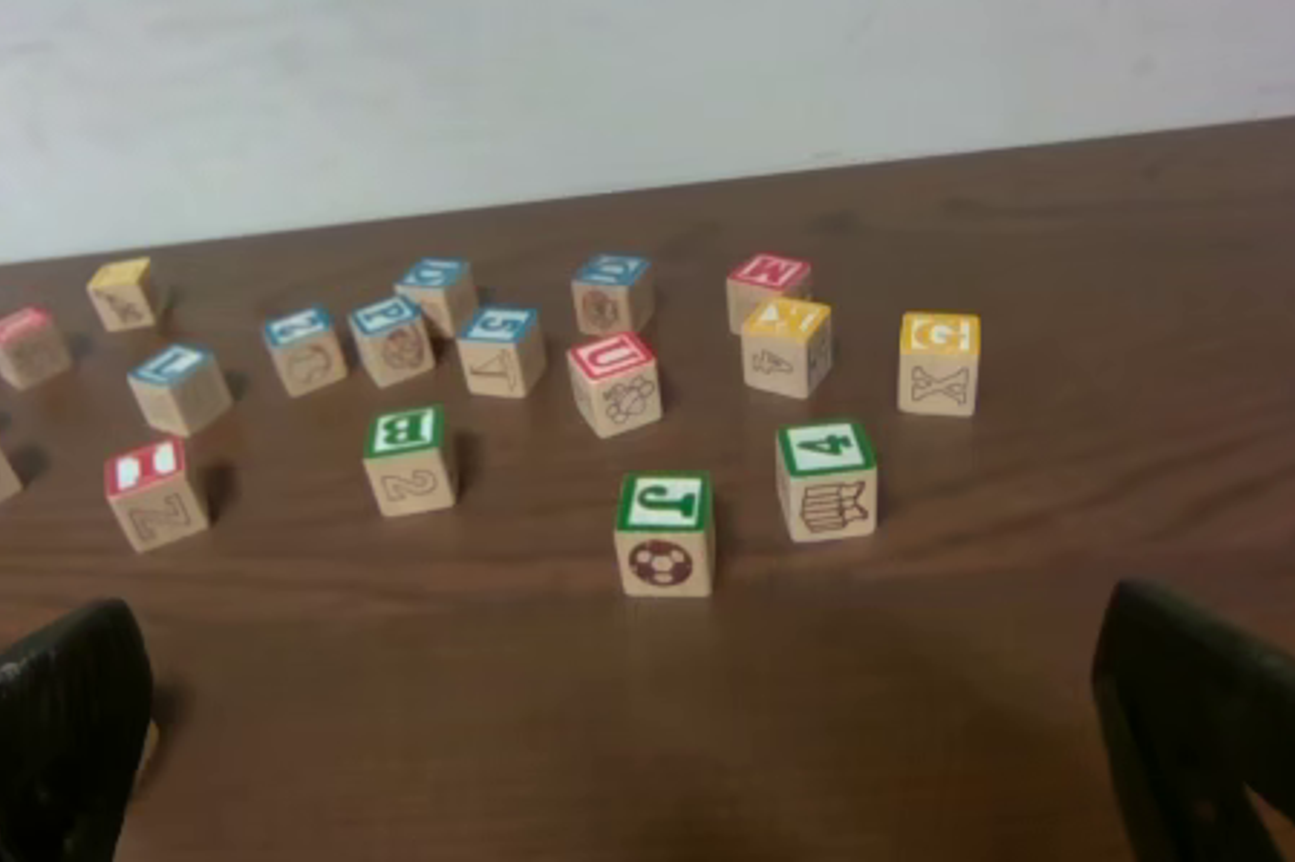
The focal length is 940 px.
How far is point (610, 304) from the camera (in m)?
0.453
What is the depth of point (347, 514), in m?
0.380
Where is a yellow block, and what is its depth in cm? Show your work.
Position in the image: (935, 332)
Endpoints: (904, 332), (979, 336)
Apparent size = √((979 - 904)² + (336 - 332)²) = 75 px
Real size ≈ 2.9 cm
Distance = focal length · real size / apparent size = 940 · 2.9 / 75 = 36.3 cm
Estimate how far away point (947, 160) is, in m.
0.599
